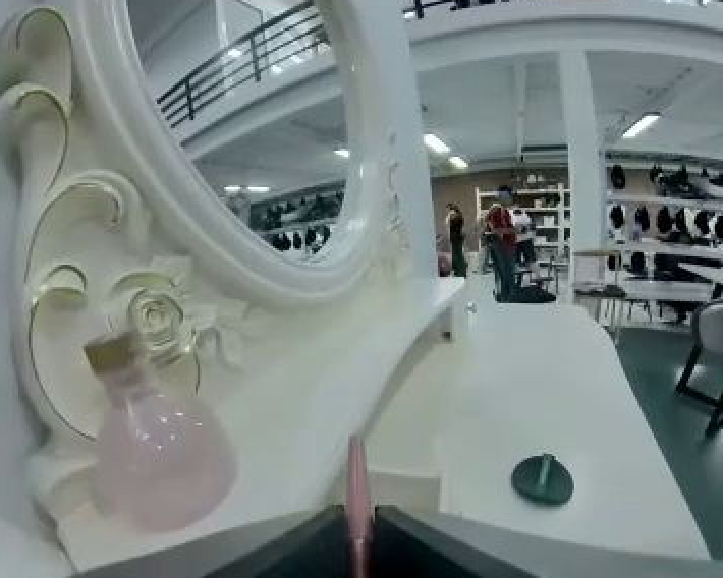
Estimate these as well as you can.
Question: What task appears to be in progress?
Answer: Handling items on a dressing table

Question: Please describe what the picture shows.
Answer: A gripper holding a slender pink object is positioned over an ornate white dressing table with a mirror, a pink bottle and a small green disc-shaped object, with people and shelves in the large room behind.

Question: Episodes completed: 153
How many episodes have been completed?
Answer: 153 episodes

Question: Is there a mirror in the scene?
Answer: Yes, there is.

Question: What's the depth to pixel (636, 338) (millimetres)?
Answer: Approximately 2070 millimetres.

